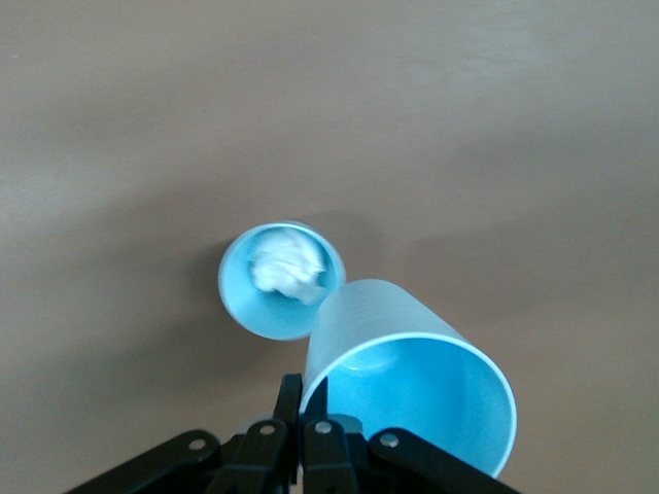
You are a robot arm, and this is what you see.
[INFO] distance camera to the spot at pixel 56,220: 31.8 cm
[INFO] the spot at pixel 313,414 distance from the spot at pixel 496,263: 25.0 cm
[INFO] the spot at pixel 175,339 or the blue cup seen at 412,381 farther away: the spot at pixel 175,339
